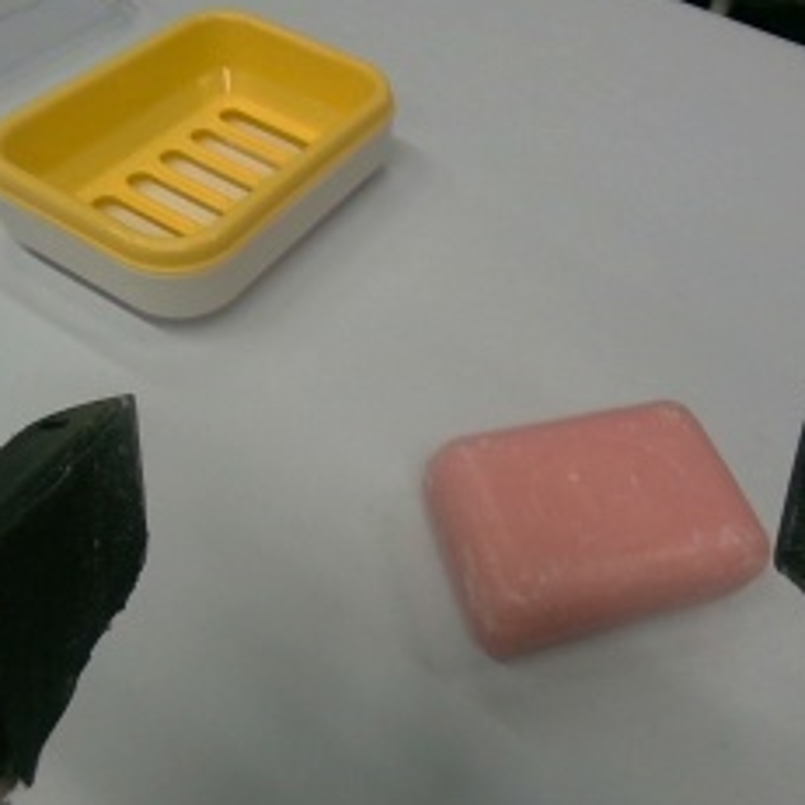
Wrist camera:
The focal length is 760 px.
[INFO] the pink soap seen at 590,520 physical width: 53 mm
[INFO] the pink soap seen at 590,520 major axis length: 79 mm
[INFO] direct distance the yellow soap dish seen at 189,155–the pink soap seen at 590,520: 197 mm
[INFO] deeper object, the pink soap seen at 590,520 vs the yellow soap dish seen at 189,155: The yellow soap dish
